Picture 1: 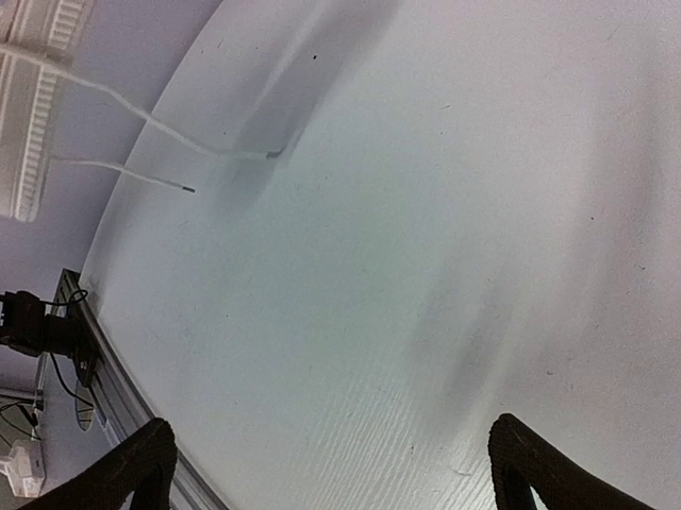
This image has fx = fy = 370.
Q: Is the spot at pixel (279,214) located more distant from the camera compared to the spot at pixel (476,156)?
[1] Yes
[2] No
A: [1] Yes
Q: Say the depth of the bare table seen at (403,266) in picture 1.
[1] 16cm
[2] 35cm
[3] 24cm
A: [3] 24cm
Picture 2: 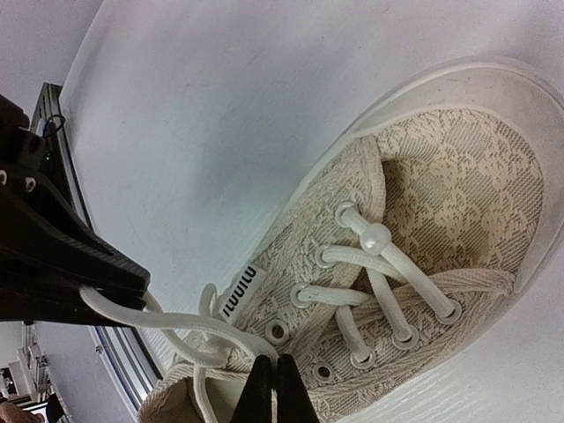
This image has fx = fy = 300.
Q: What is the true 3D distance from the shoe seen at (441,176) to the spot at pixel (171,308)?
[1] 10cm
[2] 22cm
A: [2] 22cm
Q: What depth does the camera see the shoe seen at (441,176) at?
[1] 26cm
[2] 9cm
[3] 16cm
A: [2] 9cm
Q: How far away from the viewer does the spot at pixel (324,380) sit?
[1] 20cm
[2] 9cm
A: [2] 9cm
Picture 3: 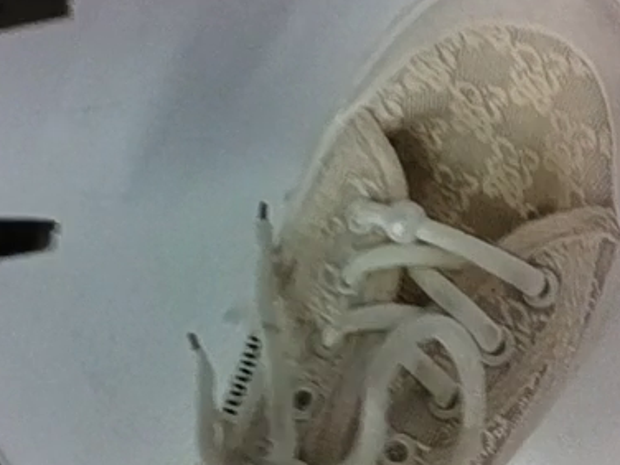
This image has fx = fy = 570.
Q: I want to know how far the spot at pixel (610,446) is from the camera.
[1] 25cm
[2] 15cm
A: [2] 15cm
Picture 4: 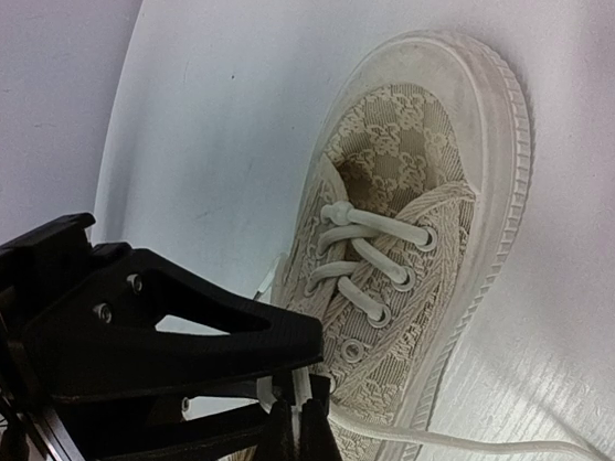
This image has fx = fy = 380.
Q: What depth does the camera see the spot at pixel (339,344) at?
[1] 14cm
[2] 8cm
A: [1] 14cm
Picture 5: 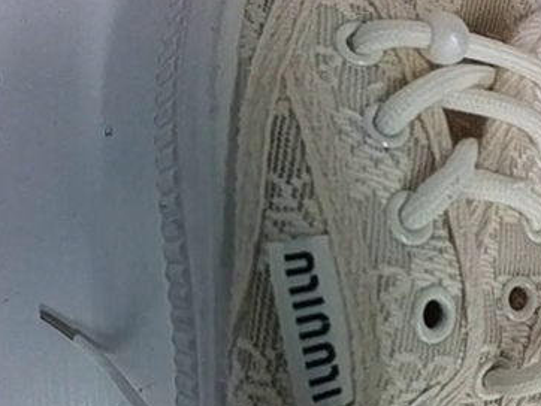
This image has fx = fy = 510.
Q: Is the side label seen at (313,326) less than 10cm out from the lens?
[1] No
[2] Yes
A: [2] Yes
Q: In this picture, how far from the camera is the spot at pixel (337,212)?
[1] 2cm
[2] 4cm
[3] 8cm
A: [3] 8cm
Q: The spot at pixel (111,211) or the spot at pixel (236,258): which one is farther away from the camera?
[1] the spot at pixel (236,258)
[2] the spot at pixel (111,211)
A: [2] the spot at pixel (111,211)
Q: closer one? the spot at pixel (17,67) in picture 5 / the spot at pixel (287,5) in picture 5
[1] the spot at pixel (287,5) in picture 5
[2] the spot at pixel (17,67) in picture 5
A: [1] the spot at pixel (287,5) in picture 5
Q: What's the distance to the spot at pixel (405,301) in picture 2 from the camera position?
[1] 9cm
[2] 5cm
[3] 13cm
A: [1] 9cm
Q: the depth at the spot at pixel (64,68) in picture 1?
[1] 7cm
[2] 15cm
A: [2] 15cm
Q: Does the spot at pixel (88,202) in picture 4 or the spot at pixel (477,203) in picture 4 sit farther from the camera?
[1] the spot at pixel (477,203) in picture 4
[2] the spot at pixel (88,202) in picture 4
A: [2] the spot at pixel (88,202) in picture 4
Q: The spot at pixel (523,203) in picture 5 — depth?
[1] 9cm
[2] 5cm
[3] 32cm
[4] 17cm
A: [1] 9cm
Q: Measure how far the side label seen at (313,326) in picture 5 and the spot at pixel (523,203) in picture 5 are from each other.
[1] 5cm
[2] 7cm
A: [1] 5cm
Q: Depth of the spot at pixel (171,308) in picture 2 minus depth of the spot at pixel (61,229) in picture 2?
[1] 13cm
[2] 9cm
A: [1] 13cm
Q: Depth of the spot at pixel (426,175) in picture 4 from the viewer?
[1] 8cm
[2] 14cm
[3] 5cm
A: [2] 14cm
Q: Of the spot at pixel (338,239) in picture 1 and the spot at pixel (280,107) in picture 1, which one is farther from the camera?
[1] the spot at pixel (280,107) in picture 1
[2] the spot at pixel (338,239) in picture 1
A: [1] the spot at pixel (280,107) in picture 1
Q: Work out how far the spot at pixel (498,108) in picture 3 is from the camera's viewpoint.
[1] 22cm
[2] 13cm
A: [2] 13cm
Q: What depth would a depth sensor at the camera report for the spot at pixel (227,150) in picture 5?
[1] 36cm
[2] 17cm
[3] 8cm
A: [3] 8cm
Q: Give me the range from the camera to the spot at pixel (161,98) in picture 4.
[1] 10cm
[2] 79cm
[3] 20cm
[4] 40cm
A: [4] 40cm
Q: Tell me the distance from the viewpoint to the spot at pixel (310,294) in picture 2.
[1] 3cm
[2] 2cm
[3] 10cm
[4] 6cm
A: [3] 10cm
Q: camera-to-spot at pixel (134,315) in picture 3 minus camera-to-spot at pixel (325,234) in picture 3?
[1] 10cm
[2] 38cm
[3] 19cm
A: [1] 10cm
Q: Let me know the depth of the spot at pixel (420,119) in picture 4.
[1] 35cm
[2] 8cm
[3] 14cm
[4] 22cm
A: [3] 14cm
